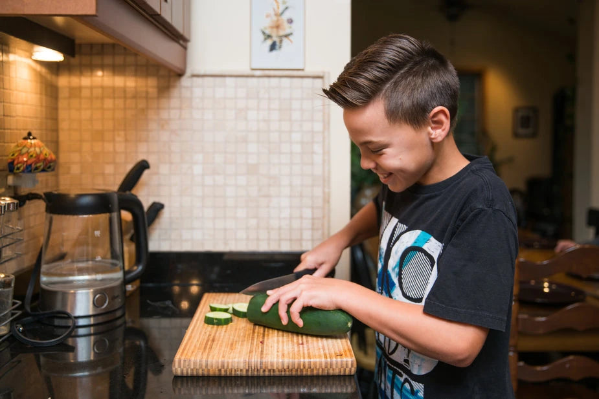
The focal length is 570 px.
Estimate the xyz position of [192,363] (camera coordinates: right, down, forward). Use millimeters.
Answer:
(-174, 265, 915)

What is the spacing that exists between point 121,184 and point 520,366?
143 centimetres

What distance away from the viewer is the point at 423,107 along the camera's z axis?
0.93m

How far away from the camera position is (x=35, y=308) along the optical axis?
1.33 metres

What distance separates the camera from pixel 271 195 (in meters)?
1.57

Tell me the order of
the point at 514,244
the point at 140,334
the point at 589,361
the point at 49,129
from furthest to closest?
the point at 589,361 → the point at 49,129 → the point at 140,334 → the point at 514,244

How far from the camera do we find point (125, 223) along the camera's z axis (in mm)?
1530

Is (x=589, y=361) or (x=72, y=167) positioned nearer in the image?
(x=72, y=167)

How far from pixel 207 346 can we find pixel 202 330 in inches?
3.4

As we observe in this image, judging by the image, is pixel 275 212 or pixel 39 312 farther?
pixel 275 212

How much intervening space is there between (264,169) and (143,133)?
1.13 feet

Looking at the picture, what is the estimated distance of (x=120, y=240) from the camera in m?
1.30

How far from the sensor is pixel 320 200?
156 cm

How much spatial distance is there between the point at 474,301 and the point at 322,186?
0.76 m

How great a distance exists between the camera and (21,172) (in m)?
1.23

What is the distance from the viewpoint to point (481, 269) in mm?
852

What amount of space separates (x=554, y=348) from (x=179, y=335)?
153cm

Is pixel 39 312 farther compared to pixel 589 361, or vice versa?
pixel 589 361

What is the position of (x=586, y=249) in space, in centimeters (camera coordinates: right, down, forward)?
(93, 16, 183)

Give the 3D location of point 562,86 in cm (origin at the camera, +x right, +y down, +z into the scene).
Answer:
(337, -145, 725)

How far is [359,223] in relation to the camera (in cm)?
135

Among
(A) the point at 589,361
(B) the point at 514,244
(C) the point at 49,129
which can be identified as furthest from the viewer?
(A) the point at 589,361

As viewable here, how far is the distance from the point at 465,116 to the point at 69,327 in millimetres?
7010
